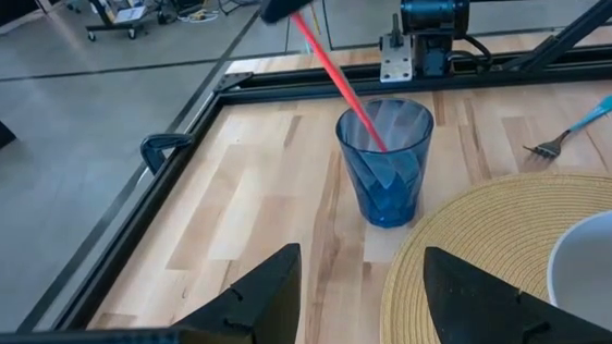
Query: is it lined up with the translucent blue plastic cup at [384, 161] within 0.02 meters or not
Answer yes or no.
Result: No
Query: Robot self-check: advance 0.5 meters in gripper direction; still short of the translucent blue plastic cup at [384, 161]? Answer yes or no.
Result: No
